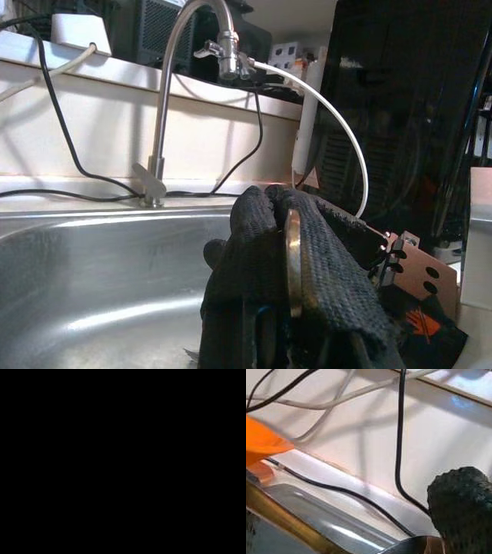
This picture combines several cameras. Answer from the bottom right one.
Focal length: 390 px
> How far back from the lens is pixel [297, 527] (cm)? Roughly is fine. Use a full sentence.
The camera sees pixel [297, 527] at a depth of 9 cm.
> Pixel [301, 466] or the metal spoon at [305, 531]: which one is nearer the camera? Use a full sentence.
When pixel [301, 466] and the metal spoon at [305, 531] are compared by distance to the camera, the closer is the metal spoon at [305, 531].
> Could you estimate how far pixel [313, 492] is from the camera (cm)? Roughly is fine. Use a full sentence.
The camera sees pixel [313, 492] at a depth of 52 cm.
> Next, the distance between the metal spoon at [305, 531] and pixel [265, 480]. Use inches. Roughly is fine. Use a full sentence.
The metal spoon at [305, 531] and pixel [265, 480] sit about 14 in from each other.
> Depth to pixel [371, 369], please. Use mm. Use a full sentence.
Pixel [371, 369] has a depth from the camera of 539 mm.
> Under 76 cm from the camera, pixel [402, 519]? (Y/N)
Y
